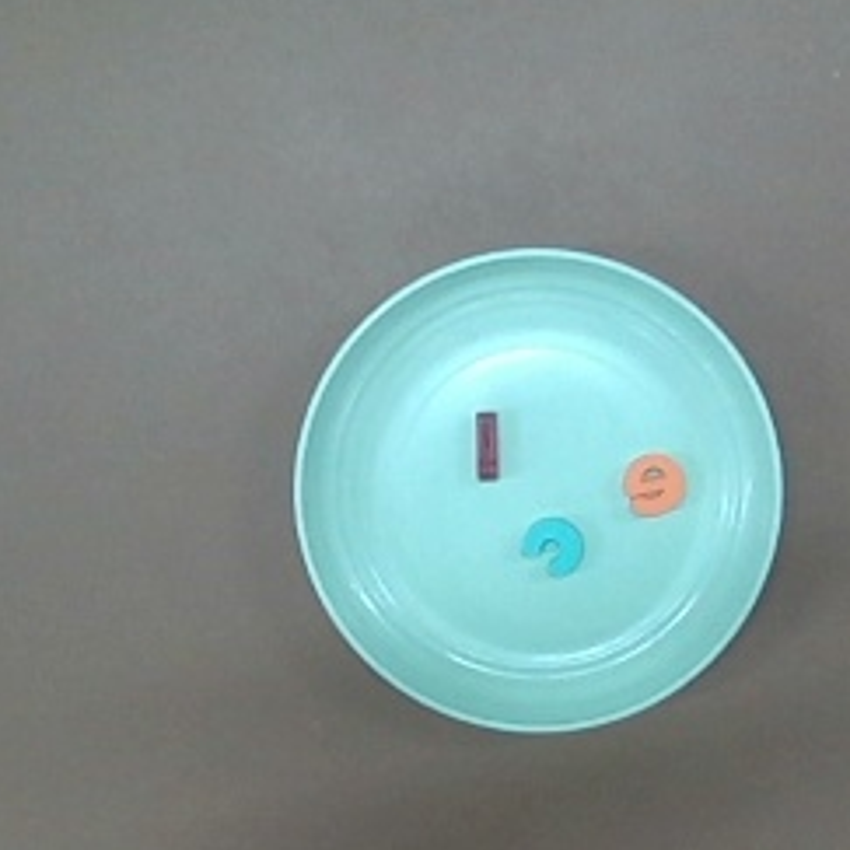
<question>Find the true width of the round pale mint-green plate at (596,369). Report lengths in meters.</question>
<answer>0.198</answer>
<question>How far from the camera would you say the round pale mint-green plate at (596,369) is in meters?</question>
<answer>0.559</answer>
